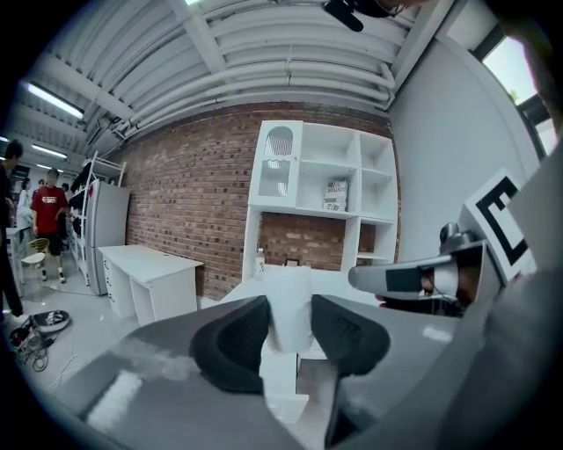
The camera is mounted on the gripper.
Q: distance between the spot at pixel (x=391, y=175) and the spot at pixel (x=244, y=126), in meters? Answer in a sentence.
The spot at pixel (x=391, y=175) and the spot at pixel (x=244, y=126) sit about 1.389 m from each other.
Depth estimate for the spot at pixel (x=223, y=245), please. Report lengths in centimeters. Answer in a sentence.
The spot at pixel (x=223, y=245) sits 111.6 cm from the camera.
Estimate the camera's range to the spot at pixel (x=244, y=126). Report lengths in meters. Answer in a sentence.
Along the camera's viewing axis, the spot at pixel (x=244, y=126) is 1.144 m out.
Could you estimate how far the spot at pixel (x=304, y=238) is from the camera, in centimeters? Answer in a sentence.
From where the picture was taken, the spot at pixel (x=304, y=238) is about 105.2 cm away.
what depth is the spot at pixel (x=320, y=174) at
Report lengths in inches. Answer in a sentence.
Along the camera's viewing axis, the spot at pixel (x=320, y=174) is 36.2 in out.
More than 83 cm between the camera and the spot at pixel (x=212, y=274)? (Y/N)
Y
